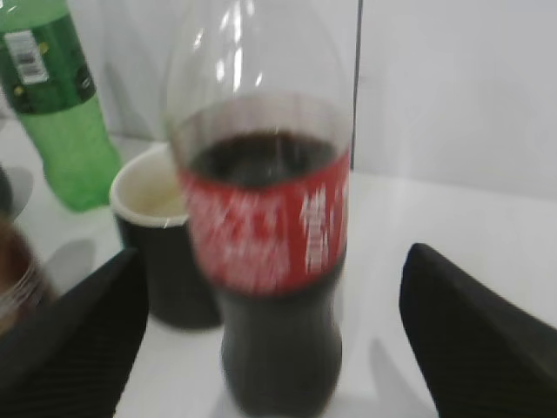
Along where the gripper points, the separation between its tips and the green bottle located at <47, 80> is 20.9cm.
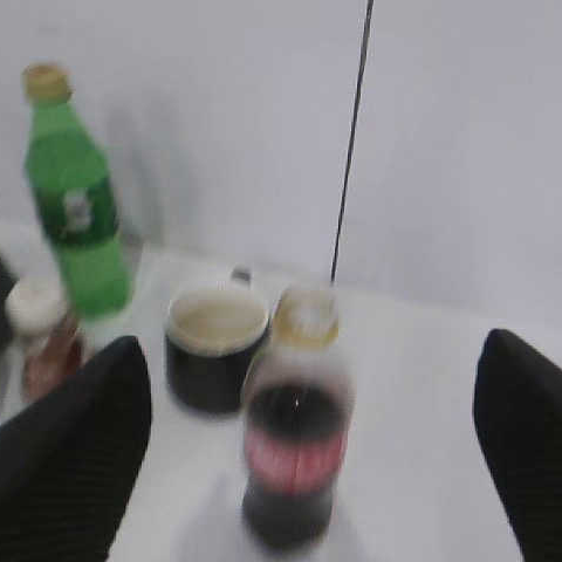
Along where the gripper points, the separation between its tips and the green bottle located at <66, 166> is 30.2cm.
